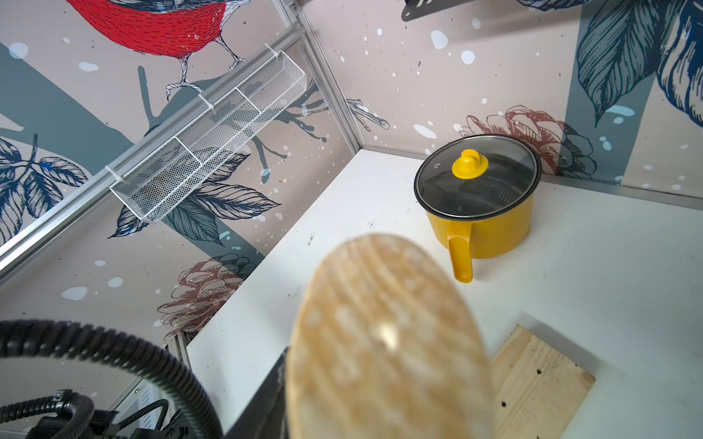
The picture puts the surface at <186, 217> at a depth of 60.7 cm.
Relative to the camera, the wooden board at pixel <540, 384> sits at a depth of 27.1 cm.
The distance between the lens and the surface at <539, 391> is 26.8 cm.
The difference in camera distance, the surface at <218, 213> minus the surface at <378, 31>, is 13.1 cm.
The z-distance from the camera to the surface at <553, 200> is 42.6 cm.
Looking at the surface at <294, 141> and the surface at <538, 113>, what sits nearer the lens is the surface at <538, 113>.
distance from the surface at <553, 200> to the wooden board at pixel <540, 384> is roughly 28.9 cm
